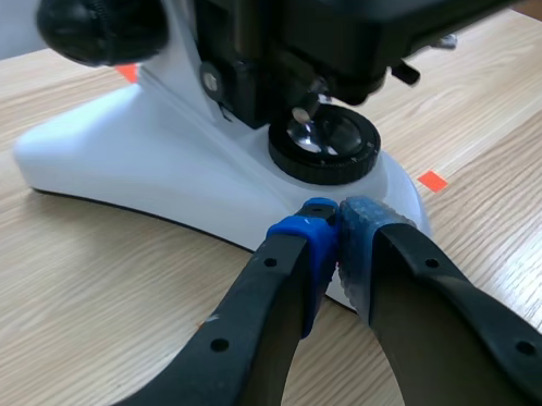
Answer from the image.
- What's nearer the camera in this picture, the diaphragm located at 315,84 or the microscope located at 168,160?
- The diaphragm
- What is the distance between the diaphragm located at 315,84 and the spot at 38,274, measured point to point?
- 22.3 cm
- What is the distance between the camera and the spot at 256,173?
- 24.6 cm
- Is the spot at 497,69 less than 33 cm out from the lens? Return a boolean.
- False
